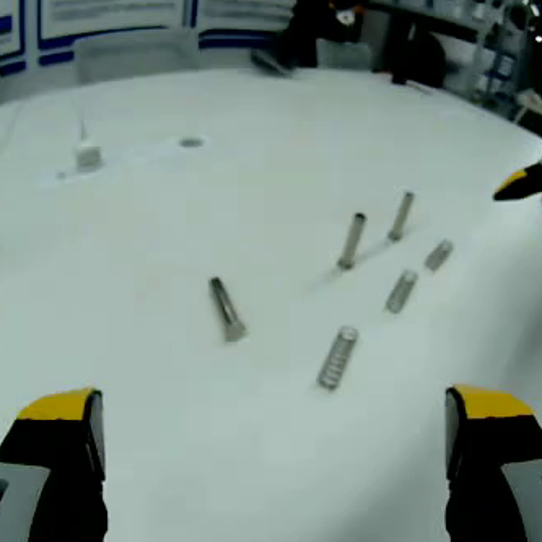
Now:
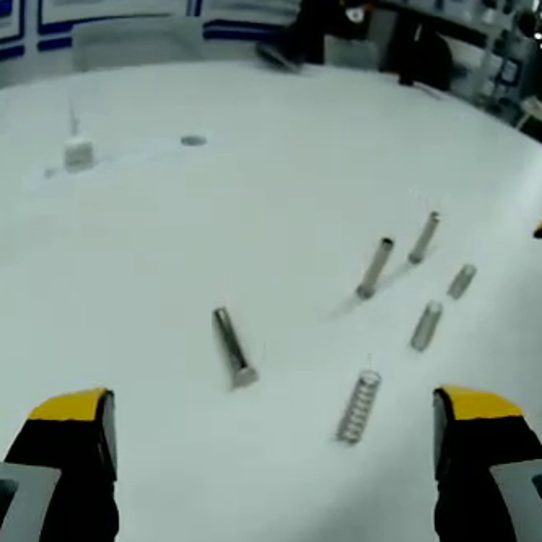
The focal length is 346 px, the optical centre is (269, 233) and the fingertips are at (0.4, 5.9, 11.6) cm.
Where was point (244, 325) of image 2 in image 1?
[236, 291]
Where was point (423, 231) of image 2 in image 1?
[400, 210]
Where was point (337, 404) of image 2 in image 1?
[318, 357]
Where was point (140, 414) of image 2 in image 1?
[141, 386]
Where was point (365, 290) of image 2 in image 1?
[345, 262]
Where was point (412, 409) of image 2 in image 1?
[388, 363]
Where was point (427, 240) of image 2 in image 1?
[404, 217]
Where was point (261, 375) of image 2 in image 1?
[250, 330]
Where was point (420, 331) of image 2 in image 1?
[395, 296]
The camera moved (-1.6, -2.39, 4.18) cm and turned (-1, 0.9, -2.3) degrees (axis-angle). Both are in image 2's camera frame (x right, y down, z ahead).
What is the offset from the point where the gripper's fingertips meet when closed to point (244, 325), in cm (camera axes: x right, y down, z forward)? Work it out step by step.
Match in image 1: (236, 291)
Lens distortion: small
Without the rotation = (236, 291) rotated by (1, -0.9, 2.3) degrees = (228, 283)
Disparity in y = 283 - 325 = -42 px
Pixels from centre = 283 - 233 = 50 px
Depth = (focal length × move down - pixels from centre × move ahead) / disparity = (346 × (-2.39) - 50 × 4.18) / (-42) = (-826.94 - 209) / (-42) = -1035.94 / (-42) = 24.7 cm
Right of the camera ≈ -1.8 cm
Down from the camera ≈ 6.8 cm
From the fingertips = (right, down, depth) - fingertips = (-1.8, 6.8, 24.7) - (0.4, 5.9, 11.6) = (-2.2, 0.9, 13.1) cm
Would the fingertips close on that exact spot? no
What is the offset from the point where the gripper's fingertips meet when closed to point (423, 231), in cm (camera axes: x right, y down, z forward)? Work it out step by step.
Match in image 1: (400, 210)
Lens distortion: too large to triangulate
Depth by eye ≈ 32.3 cm
Right of the camera ≈ 15.5 cm
Down from the camera ≈ -0.1 cm
From the fingertips = (right, down, depth) - fingertips = (15.5, -0.1, 32.3) - (0.4, 5.9, 11.6) = (15.1, -6.0, 20.7) cm
Would the fingertips close on that exact spot? no
